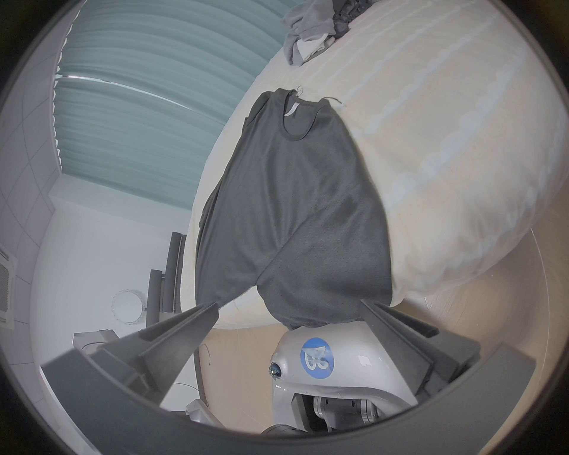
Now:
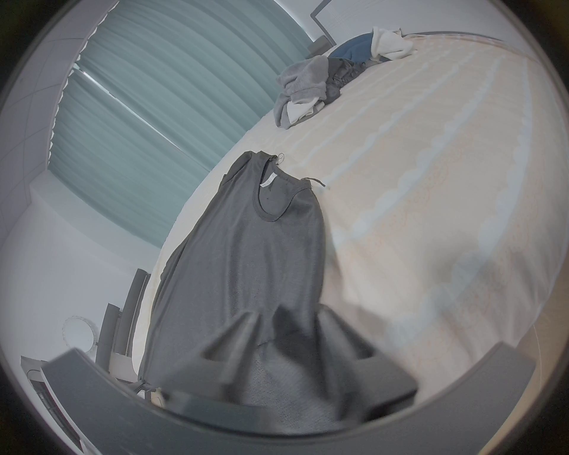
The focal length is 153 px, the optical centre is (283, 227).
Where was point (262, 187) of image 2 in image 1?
[287, 116]
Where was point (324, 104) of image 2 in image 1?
[335, 39]
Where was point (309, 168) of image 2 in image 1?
[327, 93]
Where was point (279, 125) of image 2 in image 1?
[292, 64]
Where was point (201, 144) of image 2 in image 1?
[210, 99]
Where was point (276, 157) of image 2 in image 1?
[294, 91]
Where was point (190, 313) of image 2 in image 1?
[235, 235]
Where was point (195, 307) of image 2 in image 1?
[240, 228]
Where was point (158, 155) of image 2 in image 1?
[170, 121]
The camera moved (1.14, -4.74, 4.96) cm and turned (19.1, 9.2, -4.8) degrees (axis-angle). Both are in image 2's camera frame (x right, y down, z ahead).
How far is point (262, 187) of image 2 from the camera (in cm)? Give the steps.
Match in image 1: (287, 116)
Lens distortion: too large to triangulate
Depth by eye ≈ 25.6 cm
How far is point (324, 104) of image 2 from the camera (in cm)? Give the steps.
Match in image 1: (335, 39)
Lens distortion: too large to triangulate
Depth by eye ≈ 31.3 cm
